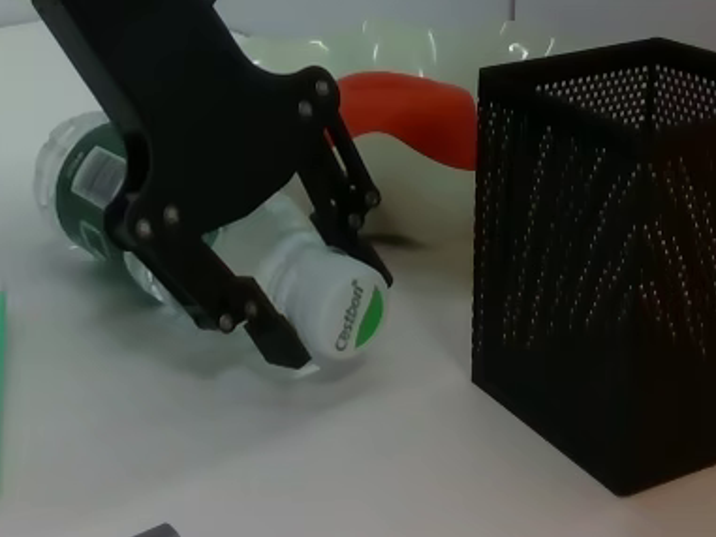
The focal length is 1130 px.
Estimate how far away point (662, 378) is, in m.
0.32
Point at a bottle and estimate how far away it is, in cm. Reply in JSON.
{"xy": [76, 196], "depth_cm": 44.4}
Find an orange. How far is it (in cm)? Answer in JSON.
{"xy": [410, 113], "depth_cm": 46.9}
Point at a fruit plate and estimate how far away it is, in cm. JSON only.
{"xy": [438, 42], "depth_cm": 61.7}
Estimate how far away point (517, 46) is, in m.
0.60
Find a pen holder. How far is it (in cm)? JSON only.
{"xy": [617, 226], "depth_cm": 30.7}
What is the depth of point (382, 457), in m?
0.35
